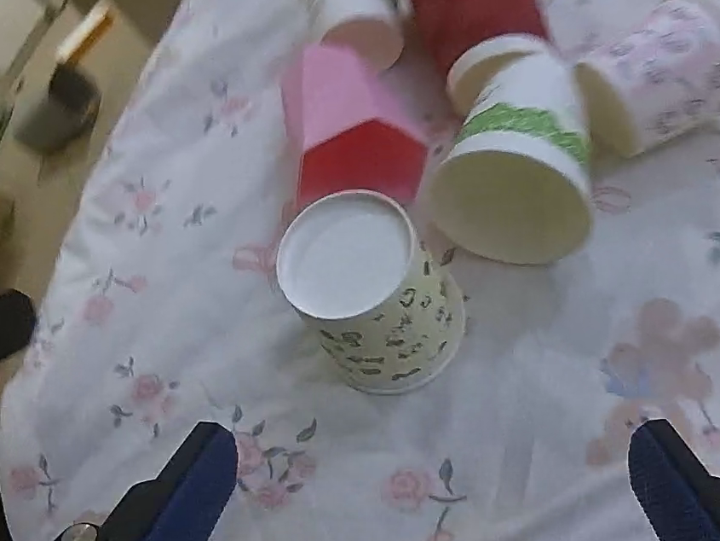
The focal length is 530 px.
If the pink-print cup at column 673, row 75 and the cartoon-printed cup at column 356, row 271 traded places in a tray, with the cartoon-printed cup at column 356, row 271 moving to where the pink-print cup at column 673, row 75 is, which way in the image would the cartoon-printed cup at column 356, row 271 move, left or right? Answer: right
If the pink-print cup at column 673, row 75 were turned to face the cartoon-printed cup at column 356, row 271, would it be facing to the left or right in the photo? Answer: left
